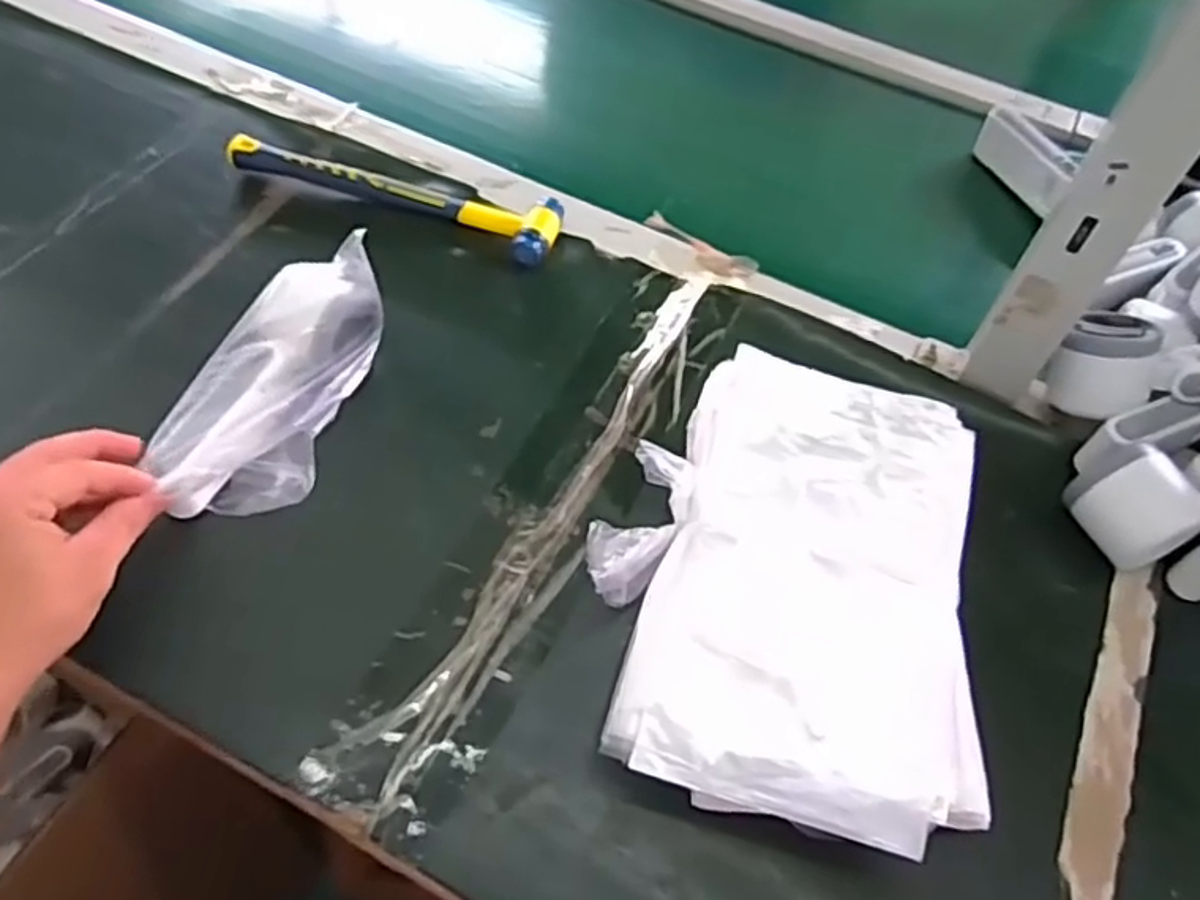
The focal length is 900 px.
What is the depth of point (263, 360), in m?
0.482
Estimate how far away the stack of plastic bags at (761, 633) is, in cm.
47.0
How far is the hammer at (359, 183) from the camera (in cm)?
64.7
